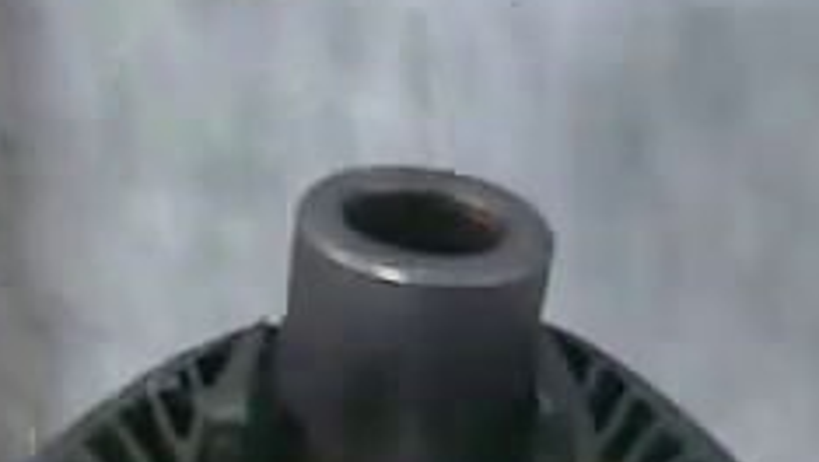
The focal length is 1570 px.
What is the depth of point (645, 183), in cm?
18.4
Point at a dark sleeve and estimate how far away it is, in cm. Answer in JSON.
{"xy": [400, 453], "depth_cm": 11.4}
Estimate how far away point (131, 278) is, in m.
0.18
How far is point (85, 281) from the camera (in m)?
0.19
